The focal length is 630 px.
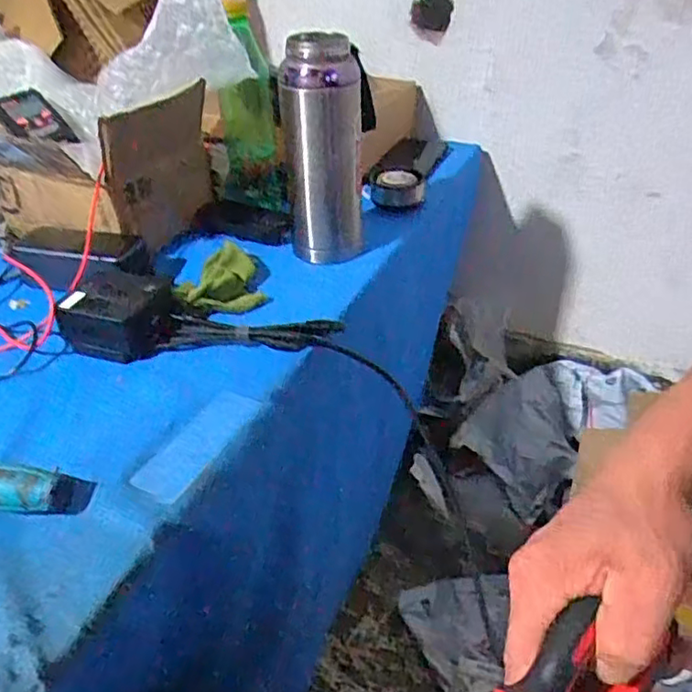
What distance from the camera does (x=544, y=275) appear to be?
1.052 metres

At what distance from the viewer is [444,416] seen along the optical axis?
1068mm

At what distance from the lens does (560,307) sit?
3.564ft

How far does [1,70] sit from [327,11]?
1.736ft

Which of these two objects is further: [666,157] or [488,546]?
[488,546]

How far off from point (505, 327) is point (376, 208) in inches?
15.52

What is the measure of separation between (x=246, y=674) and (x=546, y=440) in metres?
0.666

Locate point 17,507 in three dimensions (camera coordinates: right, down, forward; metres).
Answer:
(-0.217, 0.107, 0.417)

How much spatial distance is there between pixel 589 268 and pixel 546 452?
0.316 m

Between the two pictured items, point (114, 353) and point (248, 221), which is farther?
point (248, 221)

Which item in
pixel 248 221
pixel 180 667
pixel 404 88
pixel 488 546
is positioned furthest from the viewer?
pixel 488 546

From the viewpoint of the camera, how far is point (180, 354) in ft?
1.805

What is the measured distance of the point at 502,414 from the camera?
42.01 inches

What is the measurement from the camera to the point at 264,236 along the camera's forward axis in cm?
72.5

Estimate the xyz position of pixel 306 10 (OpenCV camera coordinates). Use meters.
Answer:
(-0.069, -0.584, 1.096)

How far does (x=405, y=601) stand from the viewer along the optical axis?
100.7 centimetres

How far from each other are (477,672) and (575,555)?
0.761 metres

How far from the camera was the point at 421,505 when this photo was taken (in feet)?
3.449

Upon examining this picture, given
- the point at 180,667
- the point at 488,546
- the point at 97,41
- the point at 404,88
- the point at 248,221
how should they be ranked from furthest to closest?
the point at 488,546, the point at 404,88, the point at 97,41, the point at 248,221, the point at 180,667

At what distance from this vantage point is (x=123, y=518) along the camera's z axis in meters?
0.417

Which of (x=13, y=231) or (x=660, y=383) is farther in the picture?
(x=660, y=383)

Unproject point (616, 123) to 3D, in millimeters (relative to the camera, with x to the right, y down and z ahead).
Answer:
(365, -301, 849)

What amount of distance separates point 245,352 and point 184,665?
0.927ft
